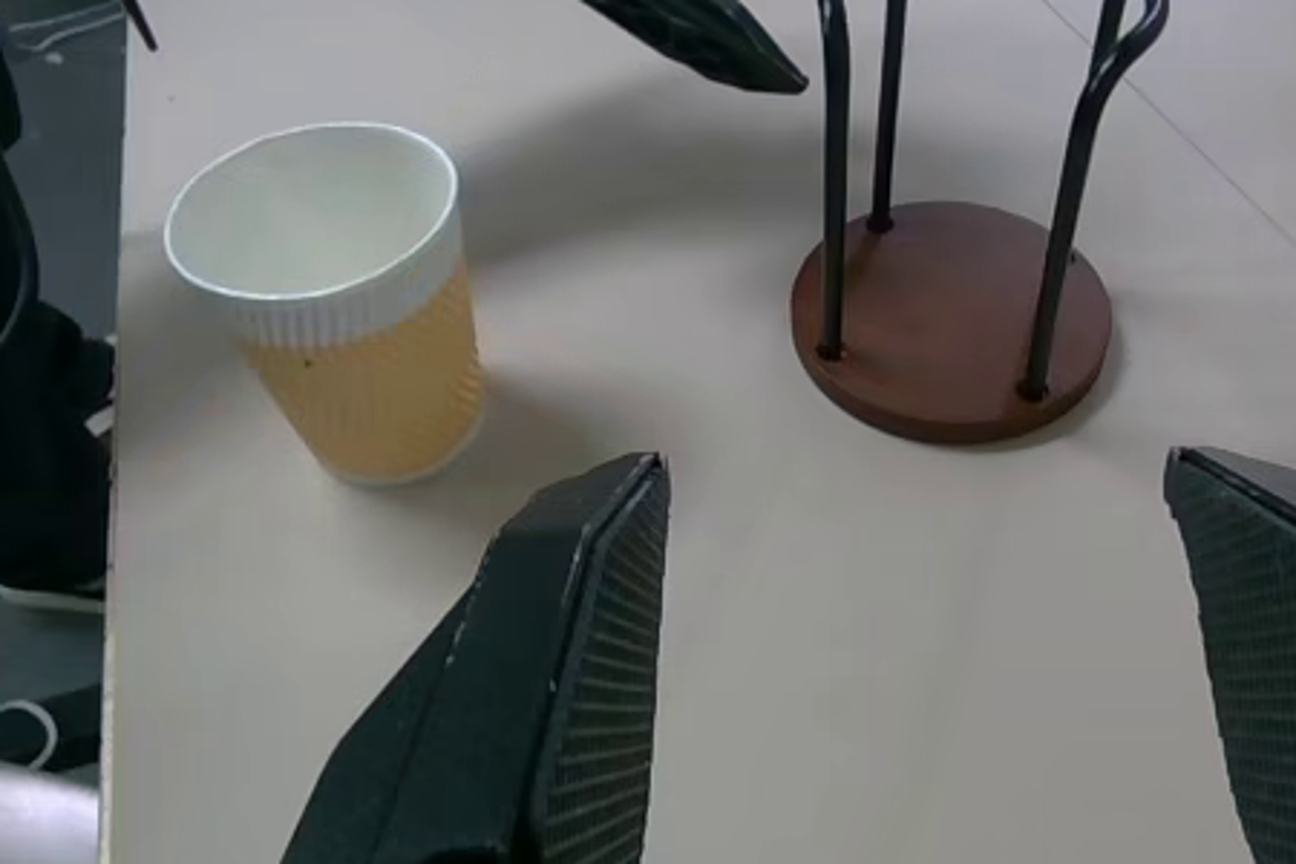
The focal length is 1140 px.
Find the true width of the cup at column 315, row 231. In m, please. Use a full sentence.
Side to side, the width of the cup at column 315, row 231 is about 0.058 meters.
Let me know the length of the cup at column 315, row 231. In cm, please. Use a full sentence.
From one end to the other, the cup at column 315, row 231 is roughly 9.7 centimeters.
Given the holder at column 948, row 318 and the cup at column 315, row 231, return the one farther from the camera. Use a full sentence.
Out of the holder at column 948, row 318 and the cup at column 315, row 231, the one further from the camera is the holder.
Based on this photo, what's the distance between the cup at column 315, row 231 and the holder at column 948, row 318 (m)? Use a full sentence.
The distance from the cup at column 315, row 231 to the holder at column 948, row 318 is 0.192 meters.
